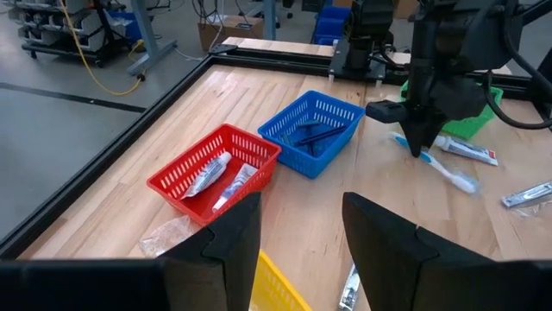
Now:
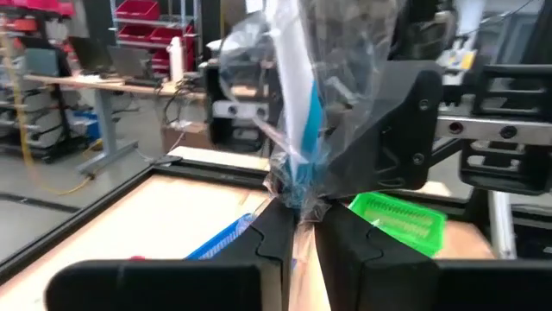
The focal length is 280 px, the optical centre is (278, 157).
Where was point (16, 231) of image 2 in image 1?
[95, 127]
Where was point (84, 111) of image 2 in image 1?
[118, 11]
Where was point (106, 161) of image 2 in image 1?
[151, 63]
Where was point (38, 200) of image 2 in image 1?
[104, 101]
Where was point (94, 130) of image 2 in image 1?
[133, 30]
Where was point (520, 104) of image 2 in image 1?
out of view
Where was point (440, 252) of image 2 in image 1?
[490, 126]
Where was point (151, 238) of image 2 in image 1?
[226, 116]
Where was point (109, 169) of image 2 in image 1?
[155, 70]
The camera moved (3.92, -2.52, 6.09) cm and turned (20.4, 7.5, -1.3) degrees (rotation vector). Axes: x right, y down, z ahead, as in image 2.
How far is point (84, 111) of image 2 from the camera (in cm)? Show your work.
In image 1: (118, 11)
Lens distortion: small
Without the rotation = (118, 11) rotated by (-20.4, -7.5, 1.3) degrees = (90, 112)
Disparity in x = 90 - 84 = 6 px, too small to triangulate
Depth by eye ≈ 295.7 cm
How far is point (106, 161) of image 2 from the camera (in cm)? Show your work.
In image 1: (151, 63)
Lens distortion: small
Without the rotation = (151, 63) rotated by (-20.4, -7.5, 1.3) degrees = (113, 160)
Disparity in x = 113 - 106 = 7 px, too small to triangulate
Depth by eye ≈ 252.5 cm
